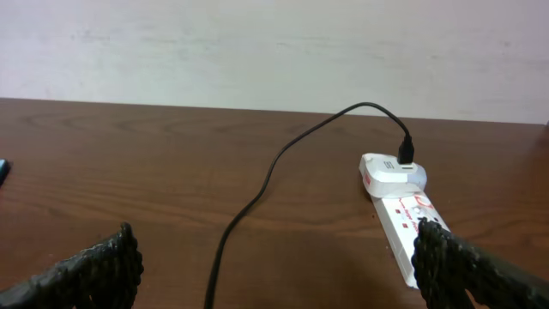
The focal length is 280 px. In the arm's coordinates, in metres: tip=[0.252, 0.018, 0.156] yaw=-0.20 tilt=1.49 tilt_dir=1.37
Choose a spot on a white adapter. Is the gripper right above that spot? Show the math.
White adapter: pixel (393, 181)
Going straight down, the gripper lands: below the picture
Error right in the picture ≈ 0.140 m
Error up in the picture ≈ 0.199 m
Picture right, in the arm's axes = (cos(yaw), sin(yaw)) = (cos(-0.20), sin(-0.20)) = (0.980, -0.199)
Picture up, in the arm's axes = (-sin(yaw), cos(yaw)) = (0.199, 0.980)
Move = error right × picture right + error up × picture up = 0.140 × (0.980, -0.199) + 0.199 × (0.199, 0.980) = (0.177, 0.167) m
Target = tip + move = (0.252, 0.018) + (0.177, 0.167) = (0.429, 0.185) m
Length of the move = √(0.177² + 0.167²) = 0.243 m
Lined up (within 0.02 m)? 0.243 ≥ 0.02, so no
